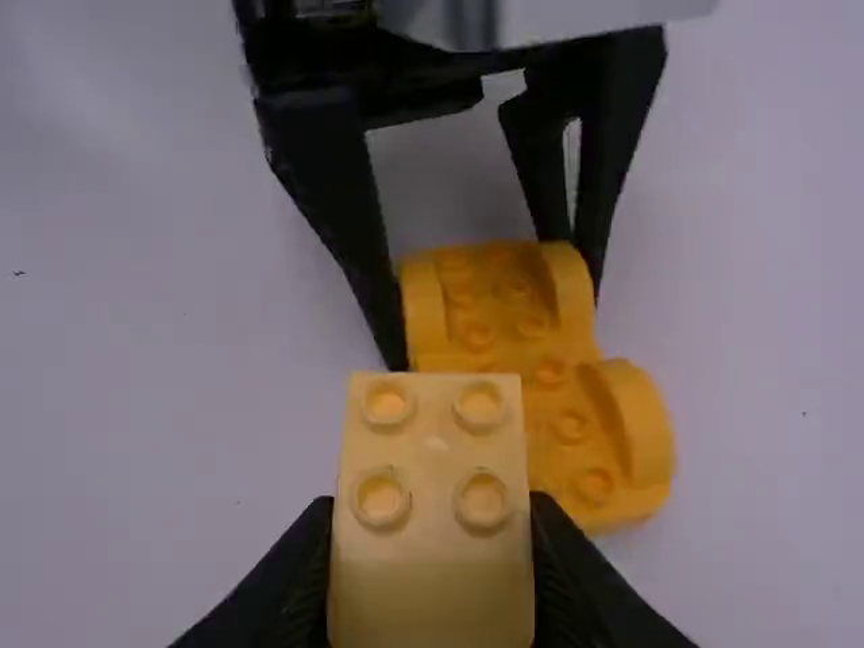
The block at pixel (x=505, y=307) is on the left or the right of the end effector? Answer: The answer is right.
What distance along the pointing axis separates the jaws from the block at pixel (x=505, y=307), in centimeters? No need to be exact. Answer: About 8 centimeters, forward only.
